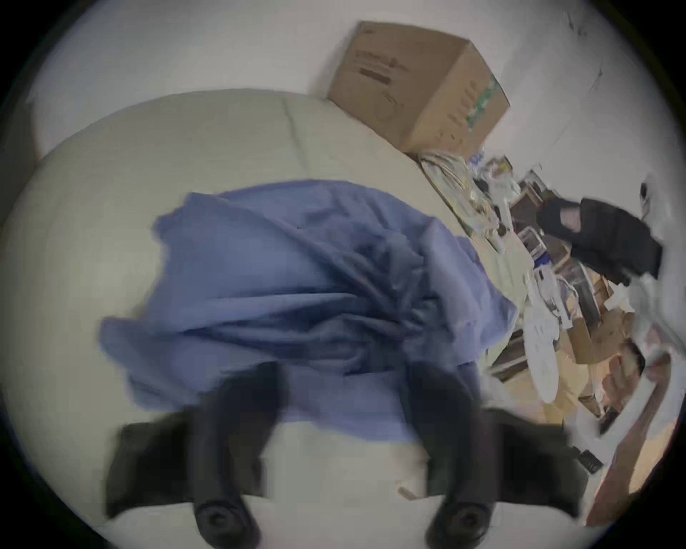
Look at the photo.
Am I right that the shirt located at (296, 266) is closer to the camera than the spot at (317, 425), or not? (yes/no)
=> No
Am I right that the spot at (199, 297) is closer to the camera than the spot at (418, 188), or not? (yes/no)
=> Yes
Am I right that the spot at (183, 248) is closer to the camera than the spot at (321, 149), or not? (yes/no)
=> Yes
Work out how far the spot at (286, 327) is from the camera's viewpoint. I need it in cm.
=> Maybe 15.9 centimetres.
